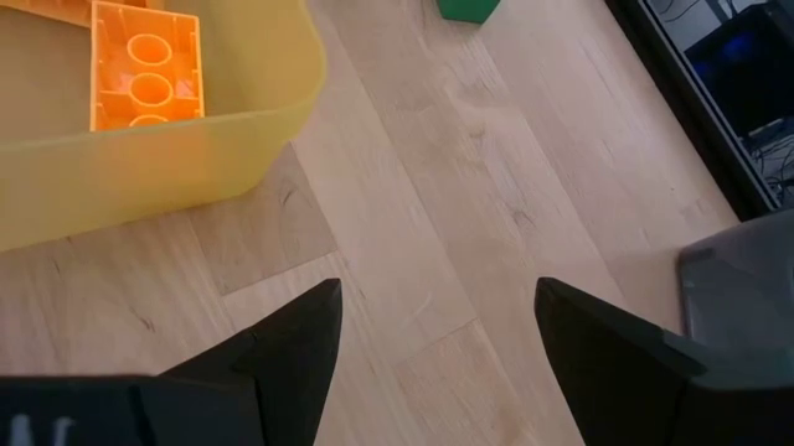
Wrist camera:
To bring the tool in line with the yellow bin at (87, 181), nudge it left.
